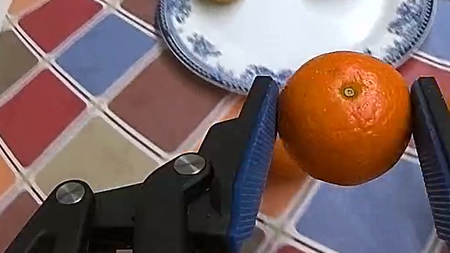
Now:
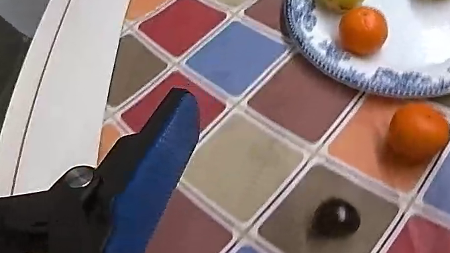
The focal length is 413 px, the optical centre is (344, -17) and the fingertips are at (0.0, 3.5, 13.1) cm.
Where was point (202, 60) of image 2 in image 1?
[71, 56]
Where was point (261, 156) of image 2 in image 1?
[114, 161]
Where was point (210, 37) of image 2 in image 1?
[84, 31]
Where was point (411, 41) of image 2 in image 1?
[294, 33]
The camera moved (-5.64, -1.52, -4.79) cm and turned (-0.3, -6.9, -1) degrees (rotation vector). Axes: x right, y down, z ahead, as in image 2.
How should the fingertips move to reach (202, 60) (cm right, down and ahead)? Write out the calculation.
Match in image 1: (71, 56)
Lens distortion: too large to triangulate
Depth: about 33.9 cm
Right of the camera: about -12.2 cm
Down from the camera: about 6.7 cm
From the fingertips = (right, down, depth) - fingertips = (-12.2, 6.7, 33.9) - (0.0, 3.5, 13.1) = (-12.2, 3.2, 20.8) cm
Between the fingers? no
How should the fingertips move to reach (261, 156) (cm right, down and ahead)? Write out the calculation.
Match in image 1: (114, 161)
Lens distortion: too large to triangulate
Depth: about 26.9 cm
Right of the camera: about -5.8 cm
Down from the camera: about 12.2 cm
From the fingertips = (right, down, depth) - fingertips = (-5.8, 12.2, 26.9) - (0.0, 3.5, 13.1) = (-5.8, 8.7, 13.8) cm
Between the fingers? no
